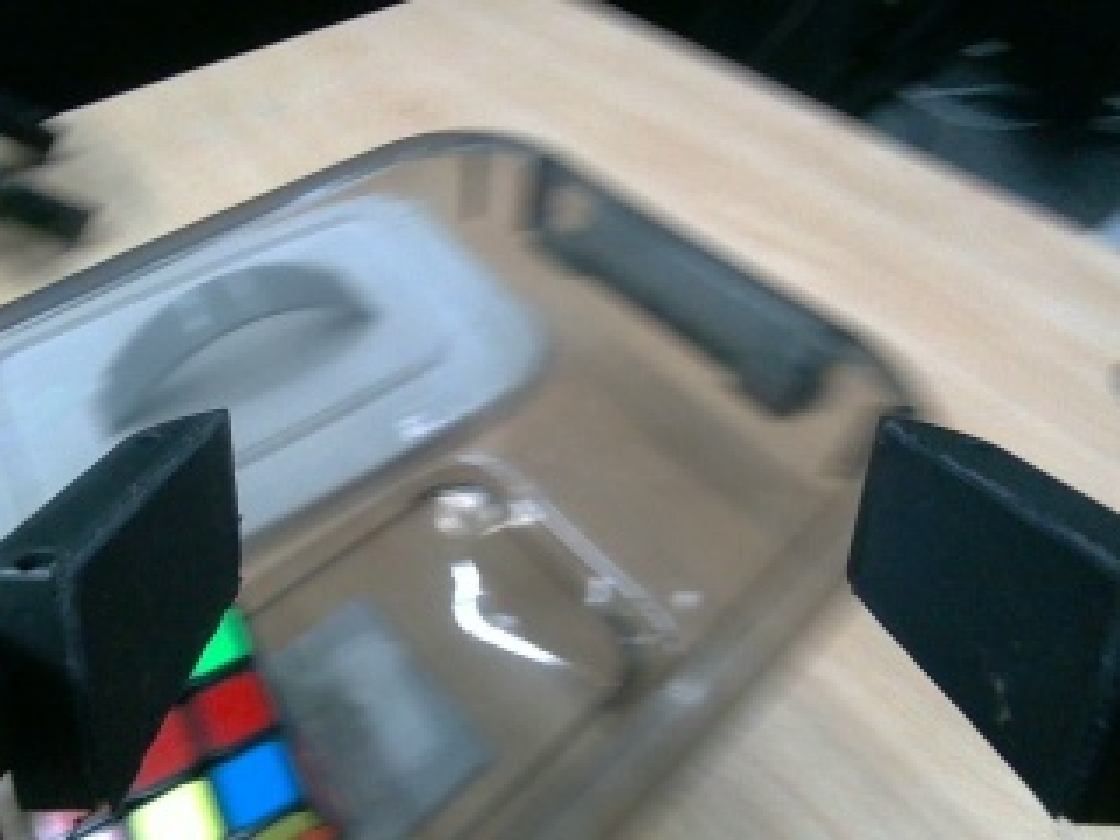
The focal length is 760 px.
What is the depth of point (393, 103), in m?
0.496
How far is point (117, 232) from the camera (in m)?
0.408
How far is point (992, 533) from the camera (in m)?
0.072
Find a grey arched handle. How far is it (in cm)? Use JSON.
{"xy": [250, 295], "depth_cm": 37.2}
